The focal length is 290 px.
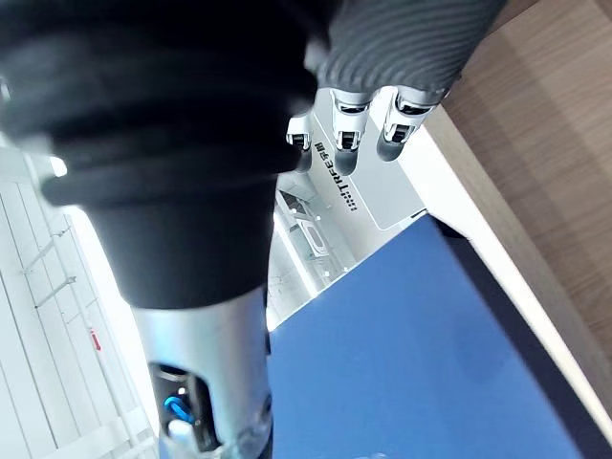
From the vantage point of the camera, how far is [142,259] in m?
0.061

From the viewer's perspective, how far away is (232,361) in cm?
6.8

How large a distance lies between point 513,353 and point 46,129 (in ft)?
0.625

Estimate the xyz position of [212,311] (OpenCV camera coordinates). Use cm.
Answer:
(-1.8, 1.5, 6.1)

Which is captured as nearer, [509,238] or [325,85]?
[325,85]

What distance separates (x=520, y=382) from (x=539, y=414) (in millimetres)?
15

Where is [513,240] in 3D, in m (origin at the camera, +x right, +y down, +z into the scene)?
(0.118, 0.000, 0.157)

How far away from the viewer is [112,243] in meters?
0.062

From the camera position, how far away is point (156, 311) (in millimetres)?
66

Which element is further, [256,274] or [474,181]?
[474,181]

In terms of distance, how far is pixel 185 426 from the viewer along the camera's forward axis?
0.073 meters

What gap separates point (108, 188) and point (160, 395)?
0.055 metres

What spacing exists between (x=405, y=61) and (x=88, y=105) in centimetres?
8.2

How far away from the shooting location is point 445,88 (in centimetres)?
10.6

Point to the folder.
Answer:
(420, 364)

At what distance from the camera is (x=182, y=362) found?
0.225 ft

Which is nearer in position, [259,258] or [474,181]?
[259,258]

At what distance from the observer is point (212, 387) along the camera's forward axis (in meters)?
0.069
